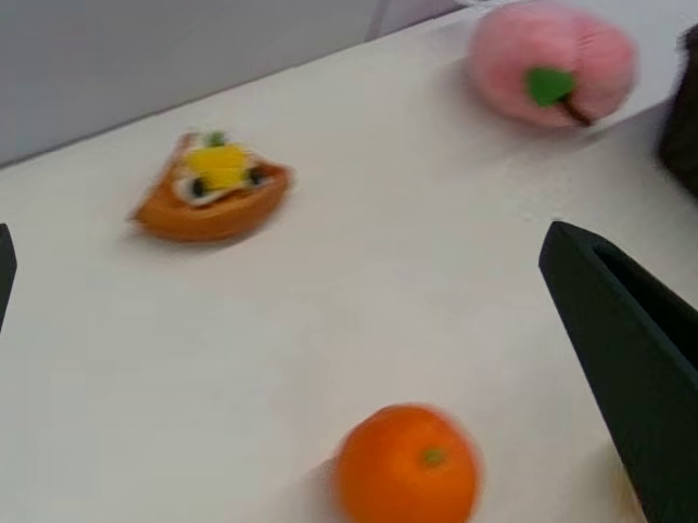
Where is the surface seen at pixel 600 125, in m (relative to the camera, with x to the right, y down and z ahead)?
(0.209, -0.116, 0.639)

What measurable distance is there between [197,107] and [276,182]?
0.386 feet

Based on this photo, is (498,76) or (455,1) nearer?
(498,76)

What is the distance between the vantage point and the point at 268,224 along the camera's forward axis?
497mm

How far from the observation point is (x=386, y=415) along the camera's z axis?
14.93 inches

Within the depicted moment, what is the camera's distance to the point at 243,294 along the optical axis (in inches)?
18.22

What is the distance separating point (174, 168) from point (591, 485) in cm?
33.1

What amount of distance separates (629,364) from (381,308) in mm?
381

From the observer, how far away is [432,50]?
64.0 cm

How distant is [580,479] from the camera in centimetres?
45.7

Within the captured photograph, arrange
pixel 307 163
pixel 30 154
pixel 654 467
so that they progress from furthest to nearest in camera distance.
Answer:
pixel 307 163
pixel 30 154
pixel 654 467

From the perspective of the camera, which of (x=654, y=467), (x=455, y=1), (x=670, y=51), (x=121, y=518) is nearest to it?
(x=654, y=467)

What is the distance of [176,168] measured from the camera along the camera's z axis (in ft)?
1.50

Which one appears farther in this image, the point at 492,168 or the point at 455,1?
the point at 455,1

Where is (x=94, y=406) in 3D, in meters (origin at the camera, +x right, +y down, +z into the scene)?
(-0.151, 0.086, 0.396)

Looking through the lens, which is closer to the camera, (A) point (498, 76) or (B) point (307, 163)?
(B) point (307, 163)

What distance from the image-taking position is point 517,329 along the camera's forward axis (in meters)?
0.51

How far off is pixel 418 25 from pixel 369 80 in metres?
0.09

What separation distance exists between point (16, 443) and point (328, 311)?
21.2cm

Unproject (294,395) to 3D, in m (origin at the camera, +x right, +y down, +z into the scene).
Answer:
(-0.035, 0.083, 0.435)

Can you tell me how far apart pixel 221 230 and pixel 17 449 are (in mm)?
186

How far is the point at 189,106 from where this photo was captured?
537 mm

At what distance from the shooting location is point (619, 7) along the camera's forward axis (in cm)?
73.8
